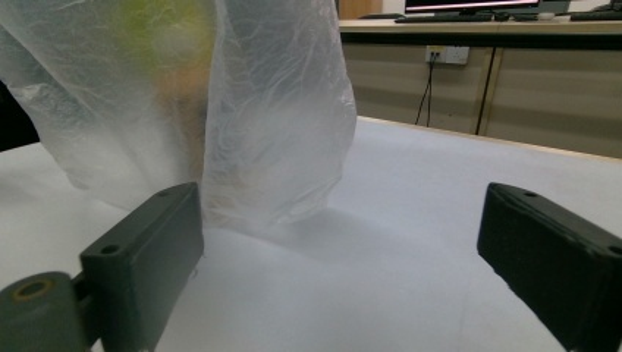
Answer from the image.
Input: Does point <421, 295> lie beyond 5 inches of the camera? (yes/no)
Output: yes
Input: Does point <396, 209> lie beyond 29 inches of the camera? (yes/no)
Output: no
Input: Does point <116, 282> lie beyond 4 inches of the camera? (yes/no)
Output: no
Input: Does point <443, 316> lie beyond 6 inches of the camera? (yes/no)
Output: yes
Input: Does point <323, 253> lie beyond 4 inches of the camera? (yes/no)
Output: yes
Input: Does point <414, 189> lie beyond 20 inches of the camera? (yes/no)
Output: no
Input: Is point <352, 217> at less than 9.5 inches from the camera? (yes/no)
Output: no
